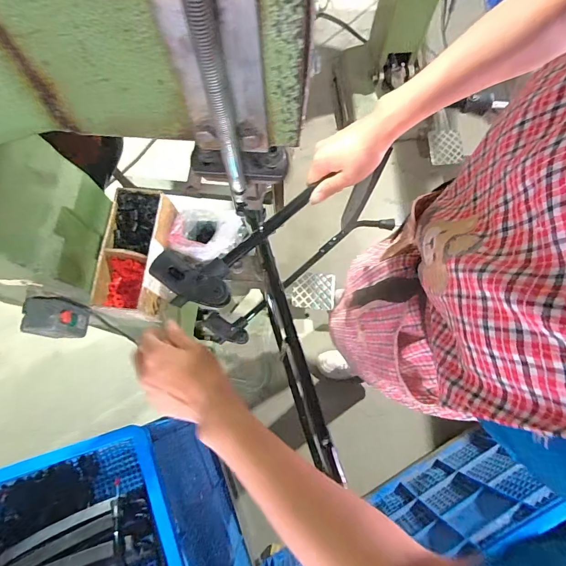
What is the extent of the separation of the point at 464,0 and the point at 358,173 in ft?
6.929

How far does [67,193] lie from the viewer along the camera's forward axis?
44.7 centimetres

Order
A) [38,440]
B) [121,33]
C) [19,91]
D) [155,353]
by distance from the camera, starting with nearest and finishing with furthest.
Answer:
[121,33] < [19,91] < [155,353] < [38,440]

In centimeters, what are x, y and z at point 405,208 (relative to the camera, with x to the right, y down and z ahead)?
(52.8, -32.2, 151.0)

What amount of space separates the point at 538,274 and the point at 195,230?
56.8cm

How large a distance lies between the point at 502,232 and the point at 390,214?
53.82 inches

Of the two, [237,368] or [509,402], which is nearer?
[509,402]

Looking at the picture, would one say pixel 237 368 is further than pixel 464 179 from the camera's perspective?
Yes

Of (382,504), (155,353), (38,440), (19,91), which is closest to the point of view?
(19,91)

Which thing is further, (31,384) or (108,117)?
(31,384)

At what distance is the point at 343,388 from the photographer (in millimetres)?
1324

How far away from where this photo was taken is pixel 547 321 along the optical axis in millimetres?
170

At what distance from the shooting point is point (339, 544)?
253 millimetres

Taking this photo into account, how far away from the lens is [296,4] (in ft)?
0.444

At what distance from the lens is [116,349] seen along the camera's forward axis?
4.594 feet

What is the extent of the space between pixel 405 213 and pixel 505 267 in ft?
4.598

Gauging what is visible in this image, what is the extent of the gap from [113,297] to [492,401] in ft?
1.670

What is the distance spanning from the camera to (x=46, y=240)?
0.422 meters

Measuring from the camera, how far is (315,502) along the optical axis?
11.00 inches

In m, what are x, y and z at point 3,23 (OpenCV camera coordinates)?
(-0.122, -0.113, 0.152)

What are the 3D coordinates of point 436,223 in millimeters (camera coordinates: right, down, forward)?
(128, -50, 292)

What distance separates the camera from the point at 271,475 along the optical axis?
29.1 cm

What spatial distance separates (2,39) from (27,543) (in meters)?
0.937
